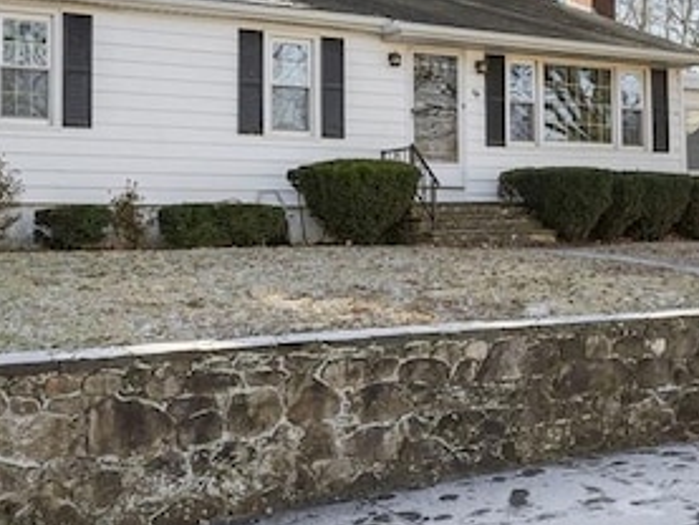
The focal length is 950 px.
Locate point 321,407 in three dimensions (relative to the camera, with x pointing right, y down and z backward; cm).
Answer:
(-15, 78, -526)

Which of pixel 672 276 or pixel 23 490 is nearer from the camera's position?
pixel 23 490

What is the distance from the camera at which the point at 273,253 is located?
32.7 feet

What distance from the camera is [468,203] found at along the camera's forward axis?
45.3 feet

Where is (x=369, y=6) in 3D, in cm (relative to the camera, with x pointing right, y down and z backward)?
(30, -379, -1378)

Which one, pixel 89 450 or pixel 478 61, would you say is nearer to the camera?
pixel 89 450

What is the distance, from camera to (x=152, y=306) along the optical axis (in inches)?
260

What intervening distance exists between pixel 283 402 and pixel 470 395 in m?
1.19

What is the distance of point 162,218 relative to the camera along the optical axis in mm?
11461

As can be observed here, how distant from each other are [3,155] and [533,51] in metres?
7.79

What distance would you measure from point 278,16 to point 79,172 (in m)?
3.29

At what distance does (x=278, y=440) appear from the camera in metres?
5.14

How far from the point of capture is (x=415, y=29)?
42.9ft

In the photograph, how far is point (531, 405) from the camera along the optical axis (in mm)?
5846

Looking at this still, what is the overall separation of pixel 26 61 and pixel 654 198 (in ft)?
29.0

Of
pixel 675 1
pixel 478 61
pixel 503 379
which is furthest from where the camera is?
pixel 675 1

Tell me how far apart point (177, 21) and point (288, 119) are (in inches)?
77.0

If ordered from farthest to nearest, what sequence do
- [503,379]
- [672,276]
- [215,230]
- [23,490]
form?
1. [215,230]
2. [672,276]
3. [503,379]
4. [23,490]

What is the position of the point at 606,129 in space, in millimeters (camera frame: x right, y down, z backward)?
(4162, -2145, -15044)

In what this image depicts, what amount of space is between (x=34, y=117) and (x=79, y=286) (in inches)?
190

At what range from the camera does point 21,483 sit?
4582mm

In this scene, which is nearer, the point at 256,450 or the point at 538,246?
the point at 256,450

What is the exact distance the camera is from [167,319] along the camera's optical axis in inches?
243
